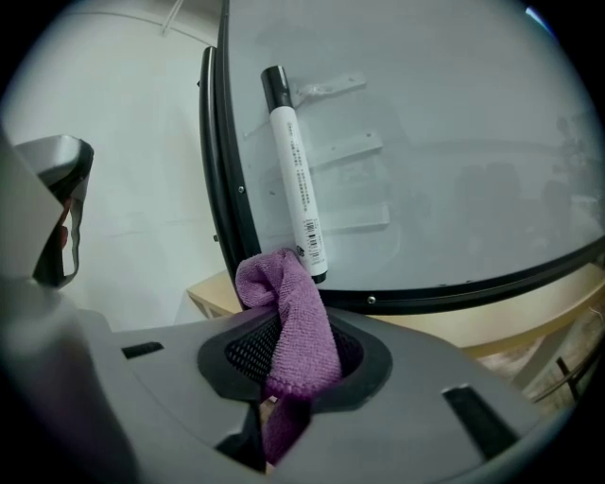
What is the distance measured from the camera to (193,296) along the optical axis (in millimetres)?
370

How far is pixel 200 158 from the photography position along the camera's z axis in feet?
1.439

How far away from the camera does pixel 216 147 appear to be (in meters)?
0.108

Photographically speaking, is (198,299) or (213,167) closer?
(213,167)

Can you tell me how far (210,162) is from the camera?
0.108 metres

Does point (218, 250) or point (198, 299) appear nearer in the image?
point (198, 299)

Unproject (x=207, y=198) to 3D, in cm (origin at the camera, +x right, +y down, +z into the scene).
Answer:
(-35.8, -14.7, 46.8)

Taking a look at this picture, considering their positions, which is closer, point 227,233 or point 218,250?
point 227,233

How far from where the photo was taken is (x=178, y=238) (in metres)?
0.374

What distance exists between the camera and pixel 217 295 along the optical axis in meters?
0.359

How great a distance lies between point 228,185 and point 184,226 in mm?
429

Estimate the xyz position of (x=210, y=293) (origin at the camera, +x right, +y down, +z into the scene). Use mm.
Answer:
(-277, 170, 367)

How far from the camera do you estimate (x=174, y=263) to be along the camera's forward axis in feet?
1.168

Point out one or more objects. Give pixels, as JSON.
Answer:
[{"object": "folded tuft", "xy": [289, 311]}, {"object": "white marker", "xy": [295, 170]}]

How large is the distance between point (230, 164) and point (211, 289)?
0.419m

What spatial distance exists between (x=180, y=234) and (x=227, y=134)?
437mm

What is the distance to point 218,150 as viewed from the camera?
10.9 centimetres

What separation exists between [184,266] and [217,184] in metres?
0.437
